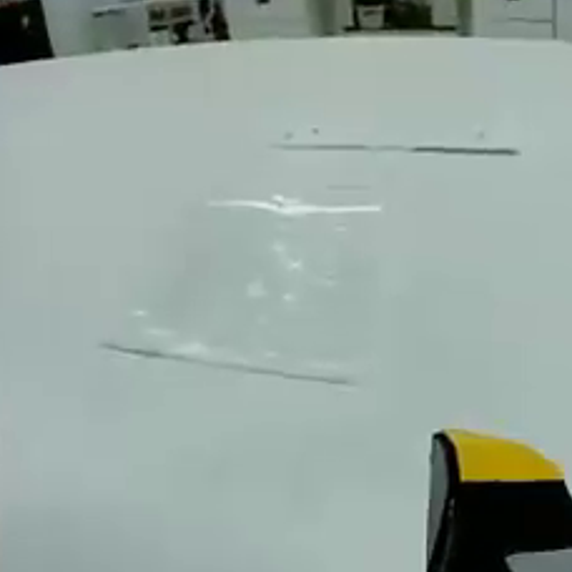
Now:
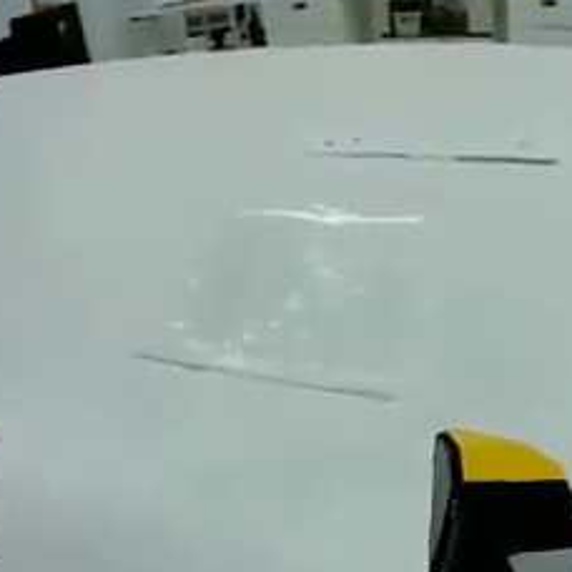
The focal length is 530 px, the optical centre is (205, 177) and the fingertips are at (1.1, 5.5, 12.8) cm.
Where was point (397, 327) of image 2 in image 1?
[360, 315]
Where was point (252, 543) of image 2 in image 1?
[226, 530]
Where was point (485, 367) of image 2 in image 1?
[450, 355]
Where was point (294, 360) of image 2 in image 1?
[258, 348]
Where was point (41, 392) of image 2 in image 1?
[14, 381]
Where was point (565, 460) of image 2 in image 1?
[559, 460]
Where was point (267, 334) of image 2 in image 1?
[230, 323]
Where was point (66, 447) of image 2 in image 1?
[40, 437]
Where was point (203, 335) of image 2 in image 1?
[166, 324]
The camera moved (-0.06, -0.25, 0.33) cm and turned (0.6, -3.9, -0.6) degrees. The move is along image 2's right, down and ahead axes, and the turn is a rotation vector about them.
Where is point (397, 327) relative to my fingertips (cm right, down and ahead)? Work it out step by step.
In image 1: (360, 315)
Lens distortion: too large to triangulate
Depth ≈ 32.5 cm
Right of the camera ≈ 12.7 cm
Down from the camera ≈ 10.0 cm
From the fingertips = (right, down, depth) - fingertips = (12.7, 10.0, 32.5) - (1.1, 5.5, 12.8) = (11.6, 4.5, 19.7) cm
Between the fingers? no
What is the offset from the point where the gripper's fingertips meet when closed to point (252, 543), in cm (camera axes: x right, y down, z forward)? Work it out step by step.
In image 1: (226, 530)
Lens distortion: too large to triangulate
Depth ≈ 20.6 cm
Right of the camera ≈ 2.2 cm
Down from the camera ≈ 17.3 cm
From the fingertips = (right, down, depth) - fingertips = (2.2, 17.3, 20.6) - (1.1, 5.5, 12.8) = (1.1, 11.8, 7.8) cm
Between the fingers? no
